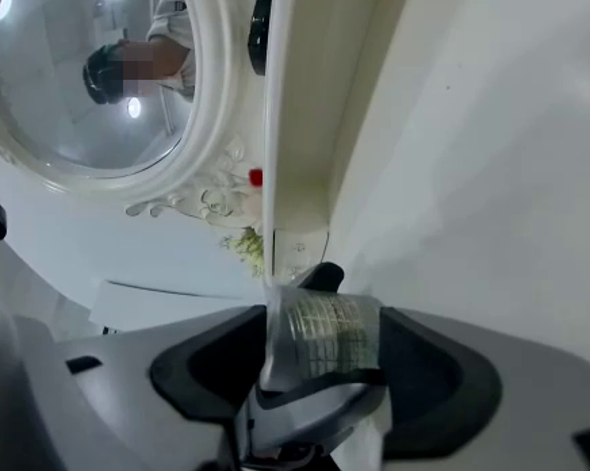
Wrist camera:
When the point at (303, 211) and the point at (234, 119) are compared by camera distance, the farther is the point at (303, 211).
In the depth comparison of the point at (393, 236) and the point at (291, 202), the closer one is the point at (393, 236).
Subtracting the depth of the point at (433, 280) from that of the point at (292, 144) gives 17.7 centimeters.
